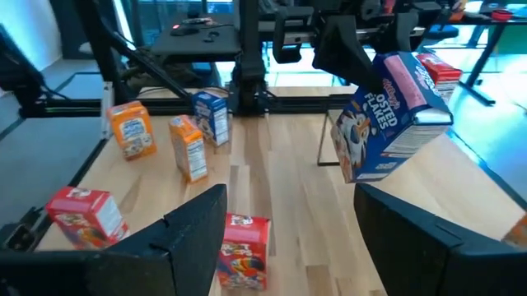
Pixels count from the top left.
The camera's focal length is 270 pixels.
<question>Find: distance between gripper tips and the blue cereal box at pixel (389, 122). Use a full sentence.</question>
<answer>The gap between the jaw tips and the blue cereal box at pixel (389, 122) is about 154 millimetres.</answer>
